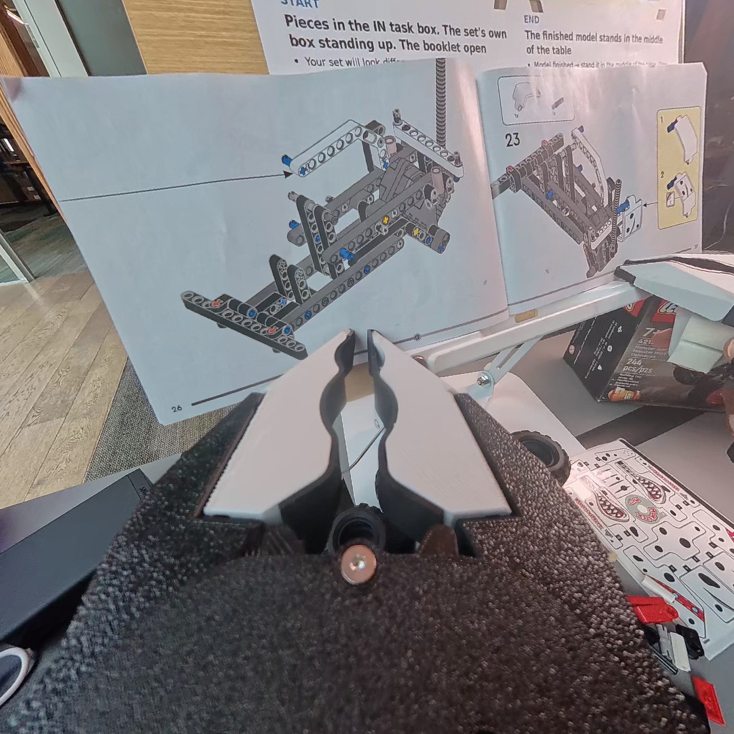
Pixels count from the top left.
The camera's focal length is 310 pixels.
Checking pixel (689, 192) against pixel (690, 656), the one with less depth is pixel (690, 656).
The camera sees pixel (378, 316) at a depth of 15.2 centimetres.
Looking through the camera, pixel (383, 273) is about 14.9 centimetres away.
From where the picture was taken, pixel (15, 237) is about 356.8 centimetres away.
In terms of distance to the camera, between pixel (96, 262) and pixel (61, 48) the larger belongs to pixel (61, 48).
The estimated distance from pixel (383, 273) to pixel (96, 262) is 11.5 centimetres.
